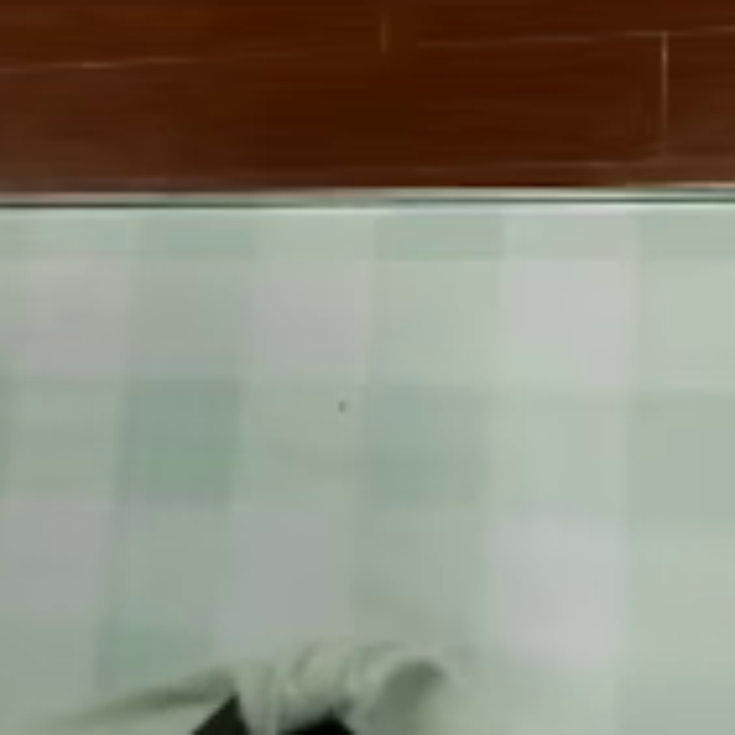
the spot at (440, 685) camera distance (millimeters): 346
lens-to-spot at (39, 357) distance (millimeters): 397
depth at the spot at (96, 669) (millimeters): 358
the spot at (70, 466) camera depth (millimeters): 382
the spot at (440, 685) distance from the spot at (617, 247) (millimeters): 143
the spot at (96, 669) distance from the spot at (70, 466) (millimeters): 67
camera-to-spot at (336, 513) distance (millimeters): 364
